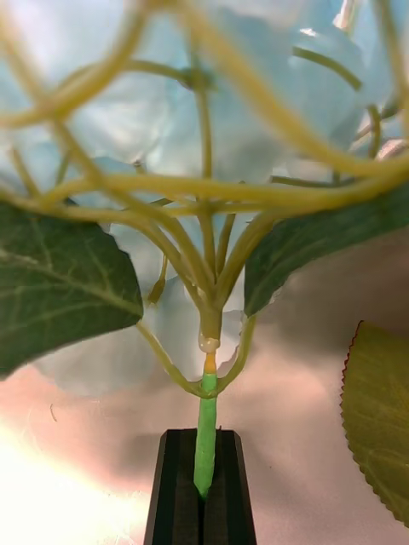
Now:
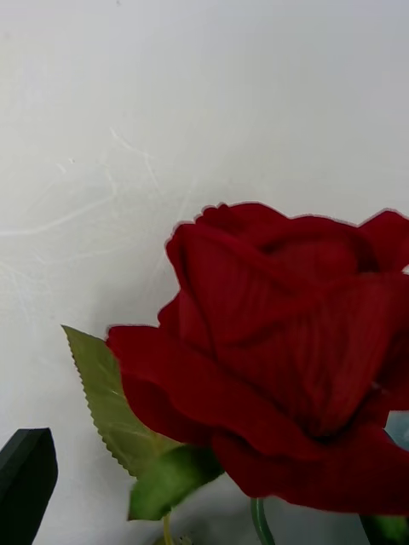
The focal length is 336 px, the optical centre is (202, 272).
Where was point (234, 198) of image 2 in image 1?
out of view
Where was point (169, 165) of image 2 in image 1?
out of view
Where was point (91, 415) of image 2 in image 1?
[344, 435]
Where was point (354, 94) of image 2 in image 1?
out of view
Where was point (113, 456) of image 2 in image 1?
[372, 490]
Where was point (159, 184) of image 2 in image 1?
out of view
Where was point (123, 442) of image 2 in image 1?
[387, 474]
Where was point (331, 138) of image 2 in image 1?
out of view
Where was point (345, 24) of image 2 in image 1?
out of view
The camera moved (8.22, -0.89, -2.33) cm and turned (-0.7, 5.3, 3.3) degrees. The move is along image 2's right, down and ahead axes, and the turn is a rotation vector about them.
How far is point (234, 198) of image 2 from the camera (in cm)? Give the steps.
Same point in image 1: out of view, so can't triangulate
Depth by eye ≈ 13.7 cm
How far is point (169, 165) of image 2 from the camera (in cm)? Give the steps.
Same point in image 1: out of view, so can't triangulate
Depth by eye ≈ 13.9 cm
